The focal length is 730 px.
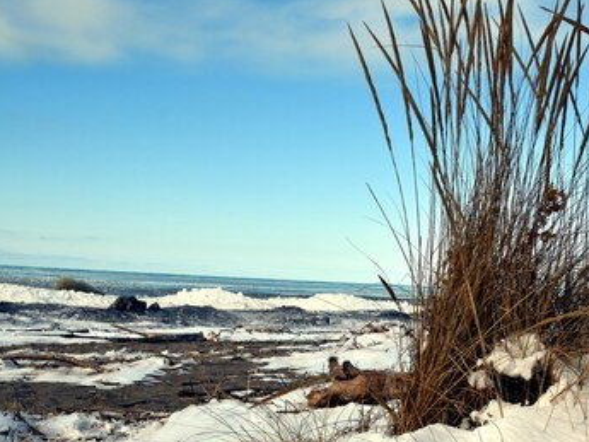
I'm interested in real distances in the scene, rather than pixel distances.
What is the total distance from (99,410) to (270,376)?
167 cm

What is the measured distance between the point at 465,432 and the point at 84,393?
3203 mm

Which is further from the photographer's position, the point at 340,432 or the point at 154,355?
the point at 154,355

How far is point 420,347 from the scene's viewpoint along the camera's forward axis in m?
2.55

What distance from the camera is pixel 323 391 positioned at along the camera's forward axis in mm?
3717

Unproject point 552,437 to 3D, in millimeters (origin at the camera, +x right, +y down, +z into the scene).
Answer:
(781, 659, 2155)

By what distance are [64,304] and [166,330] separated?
14.8 feet

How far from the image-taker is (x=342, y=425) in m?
3.07

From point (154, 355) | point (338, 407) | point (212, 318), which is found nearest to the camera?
point (338, 407)

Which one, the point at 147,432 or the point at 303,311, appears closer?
the point at 147,432

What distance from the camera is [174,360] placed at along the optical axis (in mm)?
6558

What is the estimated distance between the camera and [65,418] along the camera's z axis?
3902 mm

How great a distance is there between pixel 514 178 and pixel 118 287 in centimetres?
2561

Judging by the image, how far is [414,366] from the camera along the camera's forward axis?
101 inches

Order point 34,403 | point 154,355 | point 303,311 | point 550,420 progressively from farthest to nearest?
point 303,311
point 154,355
point 34,403
point 550,420

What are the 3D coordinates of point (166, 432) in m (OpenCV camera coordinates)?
(-0.59, 0.99, 3.50)

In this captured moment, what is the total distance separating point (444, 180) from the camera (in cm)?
251

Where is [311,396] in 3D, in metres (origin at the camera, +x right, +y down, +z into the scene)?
(0.09, 0.90, 3.75)

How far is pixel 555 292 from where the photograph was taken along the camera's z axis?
2562mm

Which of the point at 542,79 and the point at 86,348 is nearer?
the point at 542,79

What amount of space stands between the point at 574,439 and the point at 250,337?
7435mm

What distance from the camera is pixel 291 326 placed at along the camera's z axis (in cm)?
1154

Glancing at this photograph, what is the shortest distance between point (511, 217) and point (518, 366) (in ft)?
1.65
